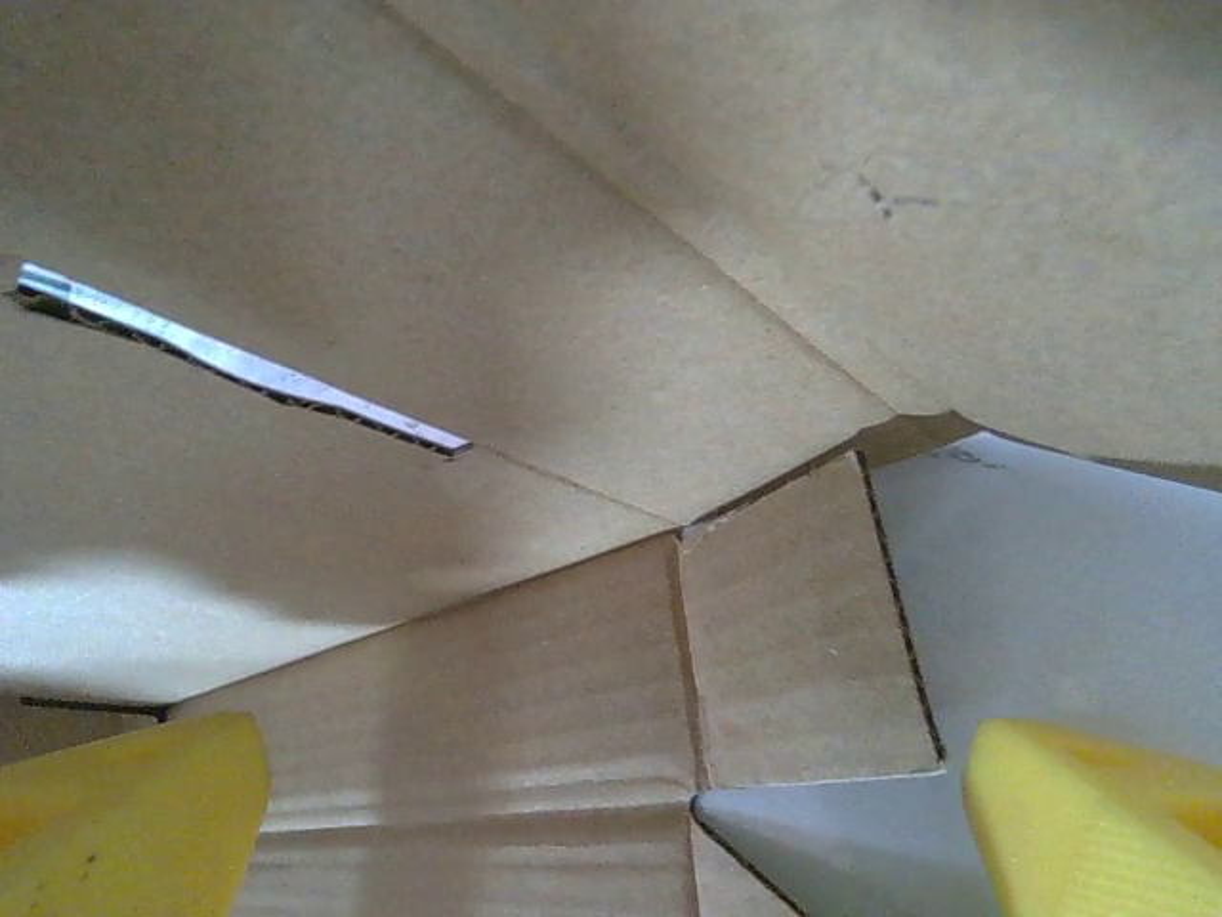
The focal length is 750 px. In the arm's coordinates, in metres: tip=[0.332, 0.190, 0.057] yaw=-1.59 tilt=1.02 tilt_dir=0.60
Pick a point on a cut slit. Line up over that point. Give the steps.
Cut slit: pixel (218, 358)
Going straight down, the gripper lands at: (786, 748)
Offset right in the image ≈ -0.025 m
Offset up in the image ≈ 0.047 m
Image right, in the arm's axes = (cos(yaw), sin(yaw)) = (cos(-1.59), sin(-1.59)) = (-0.019, -1.000)
Image up, in the arm's axes = (-sin(yaw), cos(yaw)) = (1.000, -0.019)
Move = offset right × image right + offset up × image up = -0.025 × (-0.019, -1.000) + 0.047 × (1.000, -0.019) = (0.047, 0.024) m
Target = tip + move = (0.332, 0.190) + (0.047, 0.024) = (0.379, 0.214) m
Distance to move = √(0.047² + 0.024²) = 0.053 m
Already lined up (within 0.02 m)? 0.053 ≥ 0.02, so no
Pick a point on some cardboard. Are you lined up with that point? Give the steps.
Cardboard: pixel (499, 755)
Going straight down, the gripper lands at: (786, 748)
Offset right in the image ≈ -0.076 m
Offset up in the image ≈ -0.002 m
Image right, in the arm's axes = (cos(yaw), sin(yaw)) = (cos(-1.59), sin(-1.59)) = (-0.019, -1.000)
Image up, in the arm's axes = (-sin(yaw), cos(yaw)) = (1.000, -0.019)
Move = offset right × image right + offset up × image up = -0.076 × (-0.019, -1.000) + (-0.002) × (1.000, -0.019) = (-0.001, 0.076) m
Target = tip + move = (0.332, 0.190) + (-0.001, 0.076) = (0.331, 0.266) m
Distance to move = √((-0.001)² + 0.076²) = 0.076 m
Lined up (within 0.02 m)? 0.076 ≥ 0.02, so no
